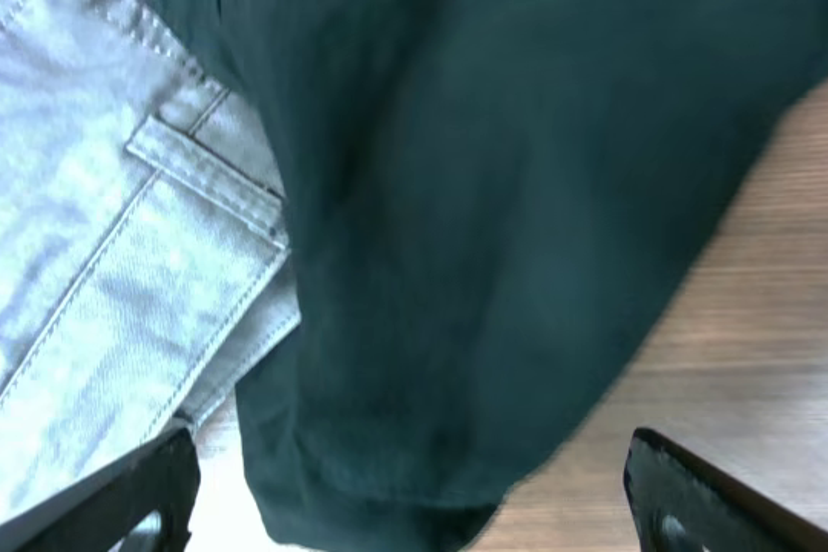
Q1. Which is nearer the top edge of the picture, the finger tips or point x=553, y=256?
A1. Point x=553, y=256 is closer to the top edge than the finger tips.

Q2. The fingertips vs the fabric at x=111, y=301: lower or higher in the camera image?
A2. In the camera image, the fingertips appear lower than the fabric at x=111, y=301.

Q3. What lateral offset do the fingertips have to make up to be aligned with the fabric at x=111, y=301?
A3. Close to 8 cm to the left.

